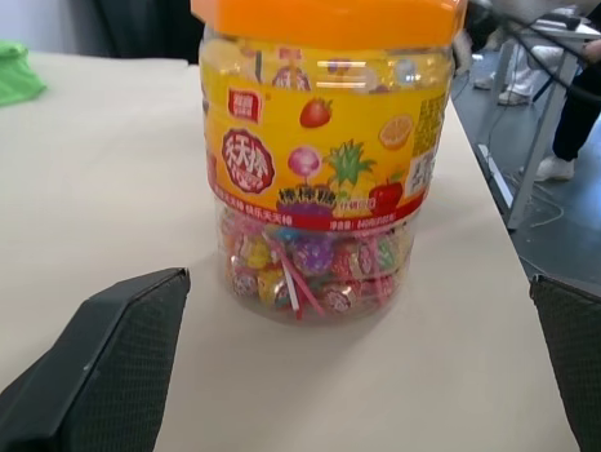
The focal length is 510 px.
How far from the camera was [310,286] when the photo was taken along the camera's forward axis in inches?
11.41

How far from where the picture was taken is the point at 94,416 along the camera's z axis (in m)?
0.062

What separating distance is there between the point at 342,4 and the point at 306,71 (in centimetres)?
2.9

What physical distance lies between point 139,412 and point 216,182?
210 millimetres

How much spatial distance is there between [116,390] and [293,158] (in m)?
0.173

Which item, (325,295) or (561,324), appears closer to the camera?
(561,324)

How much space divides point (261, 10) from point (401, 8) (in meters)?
0.058

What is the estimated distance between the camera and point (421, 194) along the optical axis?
27.4 cm

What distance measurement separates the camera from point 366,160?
0.233 metres

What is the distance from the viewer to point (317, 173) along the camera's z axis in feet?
0.768

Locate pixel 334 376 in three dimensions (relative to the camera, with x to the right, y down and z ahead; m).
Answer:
(0.019, 0.085, 0.285)

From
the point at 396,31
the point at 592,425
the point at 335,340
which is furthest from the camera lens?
the point at 335,340

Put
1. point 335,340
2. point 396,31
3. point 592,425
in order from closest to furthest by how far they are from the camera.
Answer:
point 592,425
point 396,31
point 335,340

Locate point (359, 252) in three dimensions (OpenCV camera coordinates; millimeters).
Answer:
(32, 14, 274)

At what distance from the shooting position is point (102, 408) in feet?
0.211

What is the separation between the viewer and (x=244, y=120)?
233 mm

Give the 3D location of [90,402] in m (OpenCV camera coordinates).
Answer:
(-0.026, 0.021, 0.062)

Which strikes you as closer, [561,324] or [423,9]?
[561,324]

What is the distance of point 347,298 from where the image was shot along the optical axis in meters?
0.292

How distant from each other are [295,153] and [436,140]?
0.079 metres

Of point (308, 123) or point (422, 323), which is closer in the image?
point (308, 123)

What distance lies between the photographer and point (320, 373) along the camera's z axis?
0.286 m

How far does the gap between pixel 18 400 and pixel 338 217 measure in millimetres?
197
